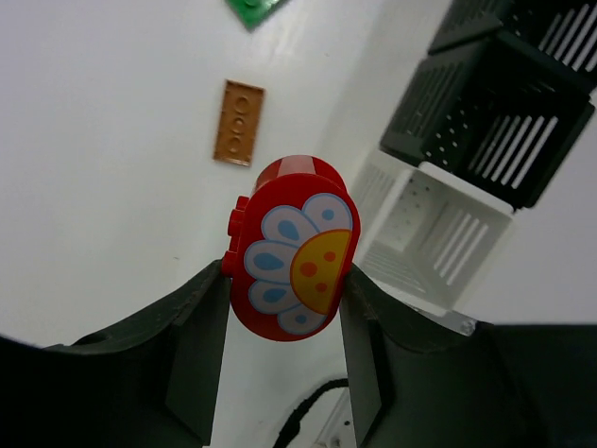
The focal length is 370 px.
the bins located at <453, 256> distance to camera:
27 cm.
the spot at pixel <172, 233> to the spot at pixel <401, 387> depth separation:
27 cm.
est. distance the spot at pixel <136, 162> to the bins located at <453, 256>:
27 cm.
distance from camera to the spot at pixel <355, 174>:
32 cm.
distance the spot at pixel <165, 394> to the spot at pixel <355, 174>:
27 cm.
the spot at pixel <165, 368> distance to camera:
8 cm.
lens-to-spot at pixel <165, 394> distance:
8 cm.
